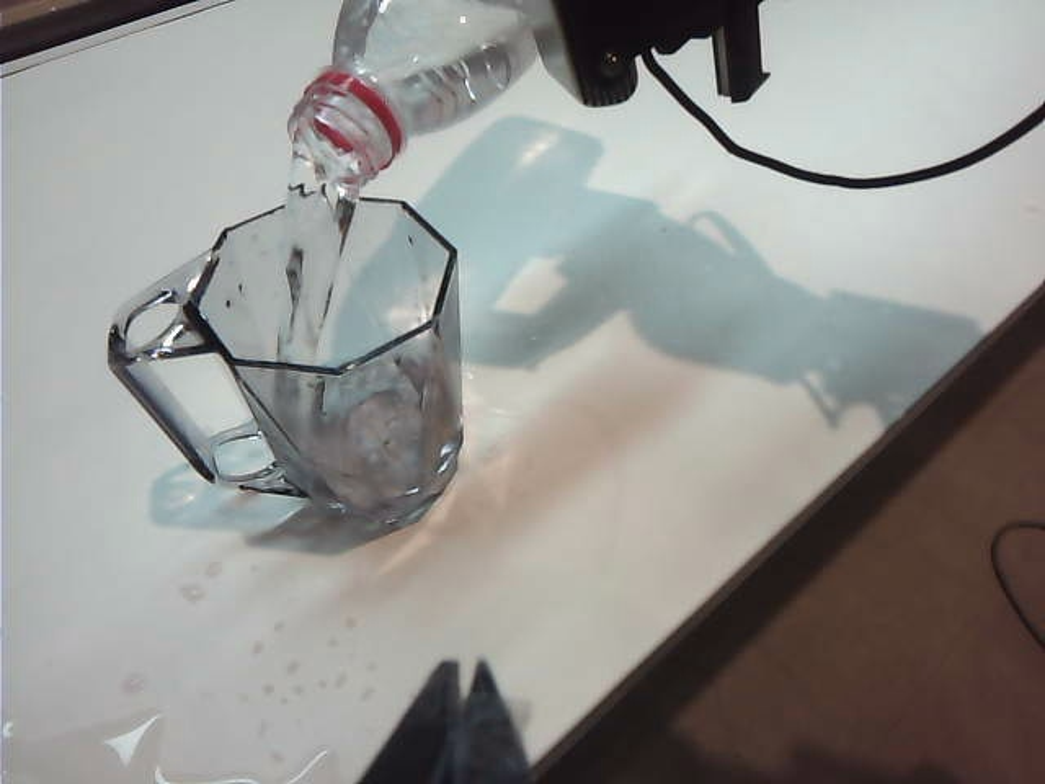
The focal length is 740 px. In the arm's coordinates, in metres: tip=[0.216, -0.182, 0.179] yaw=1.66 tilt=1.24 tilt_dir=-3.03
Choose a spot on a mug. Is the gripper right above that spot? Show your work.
Mug: at (329, 376)
Where the gripper would land: below the picture
Gap right in the picture ≈ -0.055 m
Gap up in the picture ≈ 0.111 m
Picture right, in the arm's axes = (cos(yaw), sin(yaw)) = (cos(1.66), sin(1.66)) = (-0.089, 0.996)
Picture up, in the arm's axes = (-sin(yaw), cos(yaw)) = (-0.996, -0.089)
Move = gap right * picture right + gap up * picture up = -0.055 * (-0.089, 0.996) + 0.111 * (-0.996, -0.089) = (-0.106, -0.065) m
New position = tip + move = (0.216, -0.182) + (-0.106, -0.065) = (0.110, -0.247) m
Length of the move = sqrt((-0.106)^2 + (-0.065)^2) = 0.124 m
Lined up (within 0.02 m)? 0.124 >= 0.02, so no
